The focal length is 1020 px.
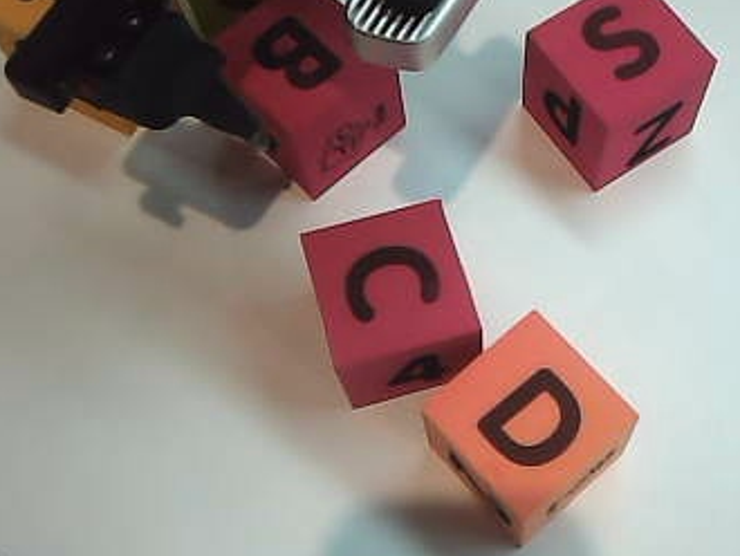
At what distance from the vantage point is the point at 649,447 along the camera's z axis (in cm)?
36.2

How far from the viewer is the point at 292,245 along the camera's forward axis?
1.338 ft

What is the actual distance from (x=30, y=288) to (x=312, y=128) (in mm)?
129

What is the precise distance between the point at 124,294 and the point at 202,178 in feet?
0.18

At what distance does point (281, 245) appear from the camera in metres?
0.41

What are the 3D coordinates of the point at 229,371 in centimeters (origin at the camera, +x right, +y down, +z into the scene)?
(-5.2, 3.5, 39.1)

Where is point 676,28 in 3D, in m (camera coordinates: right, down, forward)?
(0.112, -0.093, 0.368)

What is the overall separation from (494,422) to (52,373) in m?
0.17

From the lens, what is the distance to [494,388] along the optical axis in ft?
1.06

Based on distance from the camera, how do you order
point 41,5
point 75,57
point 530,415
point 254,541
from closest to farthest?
point 75,57, point 530,415, point 254,541, point 41,5

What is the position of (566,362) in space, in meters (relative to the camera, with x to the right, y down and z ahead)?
(0.063, 0.027, 0.326)

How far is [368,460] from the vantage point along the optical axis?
372 mm

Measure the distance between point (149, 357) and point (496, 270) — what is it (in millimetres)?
135

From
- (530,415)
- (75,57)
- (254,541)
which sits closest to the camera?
(75,57)

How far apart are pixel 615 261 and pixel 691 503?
0.10m

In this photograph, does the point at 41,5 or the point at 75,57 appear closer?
the point at 75,57

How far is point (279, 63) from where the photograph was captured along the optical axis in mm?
381

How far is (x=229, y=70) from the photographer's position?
381 mm

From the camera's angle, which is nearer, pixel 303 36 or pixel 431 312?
pixel 431 312

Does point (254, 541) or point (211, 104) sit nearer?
point (211, 104)

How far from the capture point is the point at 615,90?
362 mm

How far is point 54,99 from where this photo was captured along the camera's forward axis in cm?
28.4

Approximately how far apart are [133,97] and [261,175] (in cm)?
13.1
